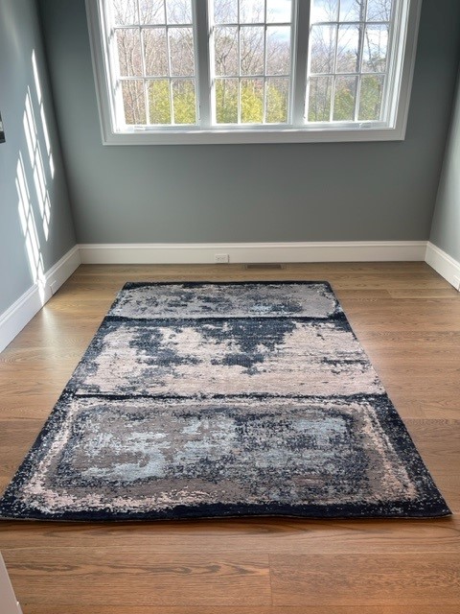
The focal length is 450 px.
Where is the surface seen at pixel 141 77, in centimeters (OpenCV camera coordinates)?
(-64, -165, 324)

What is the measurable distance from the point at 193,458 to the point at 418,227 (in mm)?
2753

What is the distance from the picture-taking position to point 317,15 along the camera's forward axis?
3.06 metres

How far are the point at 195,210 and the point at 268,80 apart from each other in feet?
3.51

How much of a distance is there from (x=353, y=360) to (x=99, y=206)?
2.30m

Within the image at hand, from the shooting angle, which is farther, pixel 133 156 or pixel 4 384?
pixel 133 156

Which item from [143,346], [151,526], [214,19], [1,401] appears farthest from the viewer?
[214,19]

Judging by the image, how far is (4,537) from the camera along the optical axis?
138 cm

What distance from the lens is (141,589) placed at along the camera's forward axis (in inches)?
48.8

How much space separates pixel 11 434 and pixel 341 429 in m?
1.33

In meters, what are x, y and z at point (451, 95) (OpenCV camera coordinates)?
(1.56, -1.48, 3.16)

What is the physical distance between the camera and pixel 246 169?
11.1 feet

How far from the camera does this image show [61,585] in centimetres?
125

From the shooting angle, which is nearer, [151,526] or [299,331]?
[151,526]

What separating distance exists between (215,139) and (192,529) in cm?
269

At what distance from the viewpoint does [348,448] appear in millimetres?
1697

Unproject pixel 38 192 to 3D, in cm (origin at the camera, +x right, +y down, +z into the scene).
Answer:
(-127, -76, 298)

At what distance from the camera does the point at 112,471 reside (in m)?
1.60

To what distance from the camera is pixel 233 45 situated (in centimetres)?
314

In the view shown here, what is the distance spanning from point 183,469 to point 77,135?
8.81ft

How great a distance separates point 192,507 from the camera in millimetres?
1455

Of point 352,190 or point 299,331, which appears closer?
point 299,331

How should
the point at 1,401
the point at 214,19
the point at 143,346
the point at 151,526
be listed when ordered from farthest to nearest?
the point at 214,19, the point at 143,346, the point at 1,401, the point at 151,526
